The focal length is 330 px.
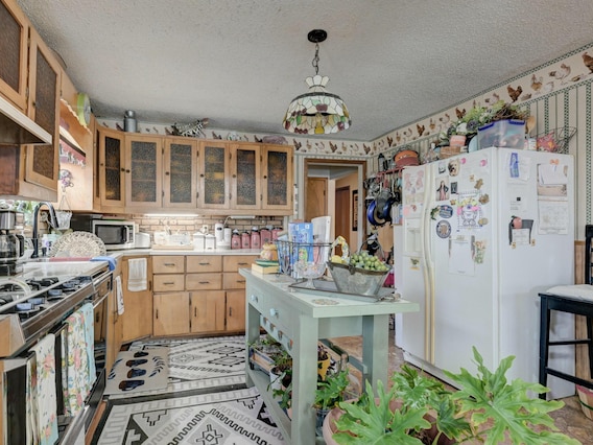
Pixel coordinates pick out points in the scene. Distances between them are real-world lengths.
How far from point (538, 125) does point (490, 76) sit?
1.80ft

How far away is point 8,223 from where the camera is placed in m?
1.66

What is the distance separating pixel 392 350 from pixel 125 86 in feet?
11.4

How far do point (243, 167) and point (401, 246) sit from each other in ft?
6.60

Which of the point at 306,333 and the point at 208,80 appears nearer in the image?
the point at 306,333

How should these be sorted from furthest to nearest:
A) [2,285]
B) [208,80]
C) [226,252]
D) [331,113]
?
1. [226,252]
2. [208,80]
3. [331,113]
4. [2,285]

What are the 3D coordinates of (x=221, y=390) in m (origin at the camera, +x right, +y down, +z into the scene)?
(-0.55, 1.22, 2.40)

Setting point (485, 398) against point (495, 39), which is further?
point (495, 39)

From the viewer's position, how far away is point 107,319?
2183 mm

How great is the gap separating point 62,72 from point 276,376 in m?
2.35

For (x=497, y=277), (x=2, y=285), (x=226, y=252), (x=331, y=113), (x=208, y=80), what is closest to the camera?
(x=2, y=285)

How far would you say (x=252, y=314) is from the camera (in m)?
2.45

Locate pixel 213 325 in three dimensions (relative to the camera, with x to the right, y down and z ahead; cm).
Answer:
(-90, 111, 357)

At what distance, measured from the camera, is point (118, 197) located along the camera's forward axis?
3514 millimetres

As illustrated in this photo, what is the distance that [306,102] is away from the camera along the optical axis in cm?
177

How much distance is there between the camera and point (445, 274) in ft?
8.49

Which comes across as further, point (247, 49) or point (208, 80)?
point (208, 80)

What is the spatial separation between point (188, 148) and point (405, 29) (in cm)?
256

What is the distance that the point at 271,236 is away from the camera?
4.35m

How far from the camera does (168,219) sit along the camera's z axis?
4.03m

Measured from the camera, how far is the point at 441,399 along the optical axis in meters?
0.94

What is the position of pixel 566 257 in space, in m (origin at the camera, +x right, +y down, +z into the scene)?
(1.91, 0.25, 2.45)

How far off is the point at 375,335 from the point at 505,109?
198 cm
